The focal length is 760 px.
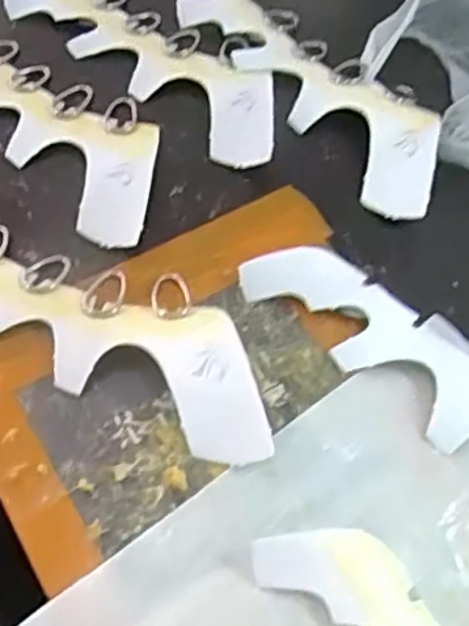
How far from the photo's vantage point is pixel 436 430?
14.30 inches

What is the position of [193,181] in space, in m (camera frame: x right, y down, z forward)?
(-0.025, -0.078, 0.444)

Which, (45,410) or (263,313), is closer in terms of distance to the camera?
(45,410)

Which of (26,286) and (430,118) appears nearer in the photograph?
(26,286)

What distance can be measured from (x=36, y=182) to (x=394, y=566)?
0.916ft

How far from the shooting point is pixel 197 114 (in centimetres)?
46.7

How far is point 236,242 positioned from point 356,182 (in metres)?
0.086

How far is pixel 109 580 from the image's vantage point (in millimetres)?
312

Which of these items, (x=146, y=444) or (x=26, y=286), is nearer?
(x=146, y=444)

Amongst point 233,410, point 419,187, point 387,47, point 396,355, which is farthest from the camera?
point 387,47

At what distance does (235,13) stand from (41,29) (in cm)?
13.5

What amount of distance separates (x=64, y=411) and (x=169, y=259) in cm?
10.4

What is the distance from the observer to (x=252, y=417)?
340mm

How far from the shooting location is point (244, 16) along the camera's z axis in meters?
0.506

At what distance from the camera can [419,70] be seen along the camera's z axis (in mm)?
516

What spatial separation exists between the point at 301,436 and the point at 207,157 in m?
0.183

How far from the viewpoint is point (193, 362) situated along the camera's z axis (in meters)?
0.355

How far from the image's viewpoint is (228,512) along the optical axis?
335 mm

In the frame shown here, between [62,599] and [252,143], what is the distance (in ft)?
0.879

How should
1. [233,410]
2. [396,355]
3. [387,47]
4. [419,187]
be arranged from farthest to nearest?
[387,47], [419,187], [396,355], [233,410]

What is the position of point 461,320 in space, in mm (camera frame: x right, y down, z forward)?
(117, 3, 405)

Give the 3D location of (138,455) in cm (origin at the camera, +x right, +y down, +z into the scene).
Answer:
(-4.4, 6.5, 34.6)

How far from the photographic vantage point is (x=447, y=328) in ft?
1.311
